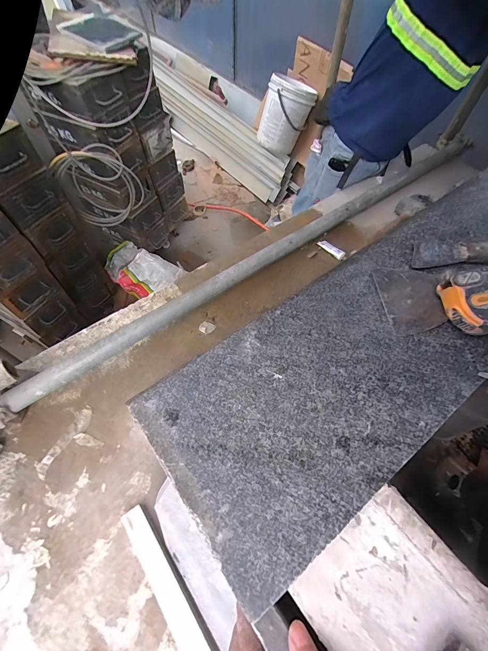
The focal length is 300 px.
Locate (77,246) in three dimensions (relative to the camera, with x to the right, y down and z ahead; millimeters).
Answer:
(-746, -353, 1351)

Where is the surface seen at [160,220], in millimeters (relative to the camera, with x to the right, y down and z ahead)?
(-510, -640, 1849)

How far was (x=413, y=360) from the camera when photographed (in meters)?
0.330

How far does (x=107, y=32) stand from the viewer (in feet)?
3.978

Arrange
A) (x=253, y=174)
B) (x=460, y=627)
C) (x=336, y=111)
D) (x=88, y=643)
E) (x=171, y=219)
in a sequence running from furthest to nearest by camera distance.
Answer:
(x=253, y=174) > (x=171, y=219) > (x=336, y=111) > (x=88, y=643) > (x=460, y=627)

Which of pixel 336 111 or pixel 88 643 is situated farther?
pixel 336 111

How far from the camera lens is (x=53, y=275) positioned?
4.264 feet

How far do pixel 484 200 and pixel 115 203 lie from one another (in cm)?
166.4

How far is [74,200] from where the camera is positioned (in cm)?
152.9

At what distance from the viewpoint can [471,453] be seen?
124.8 centimetres

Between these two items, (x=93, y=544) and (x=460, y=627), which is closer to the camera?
(x=460, y=627)

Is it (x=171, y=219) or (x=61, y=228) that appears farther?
(x=171, y=219)

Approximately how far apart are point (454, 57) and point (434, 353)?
1.015m

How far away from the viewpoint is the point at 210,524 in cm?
24.9

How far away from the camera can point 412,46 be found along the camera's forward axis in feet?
2.805

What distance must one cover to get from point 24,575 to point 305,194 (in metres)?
1.424

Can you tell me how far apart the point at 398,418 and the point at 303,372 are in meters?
0.102

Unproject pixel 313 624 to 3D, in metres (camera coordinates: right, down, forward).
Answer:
(0.055, 0.236, 0.239)

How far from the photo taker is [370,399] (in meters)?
0.307

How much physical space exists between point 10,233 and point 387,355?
1298 millimetres

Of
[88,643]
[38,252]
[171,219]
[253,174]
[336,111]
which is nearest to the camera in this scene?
[88,643]

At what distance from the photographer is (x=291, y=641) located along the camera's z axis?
22.4 centimetres
